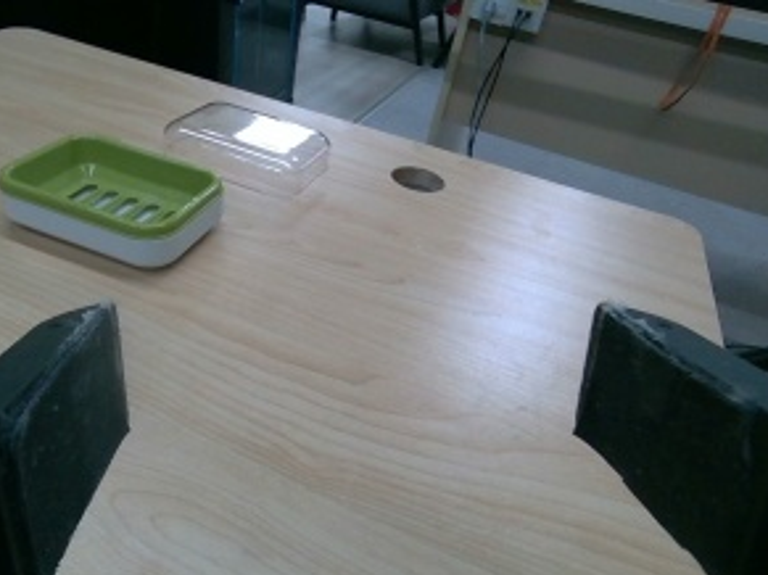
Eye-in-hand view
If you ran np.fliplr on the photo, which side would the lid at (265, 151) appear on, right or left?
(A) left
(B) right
(B) right
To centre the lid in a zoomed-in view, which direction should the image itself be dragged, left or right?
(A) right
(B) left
(A) right
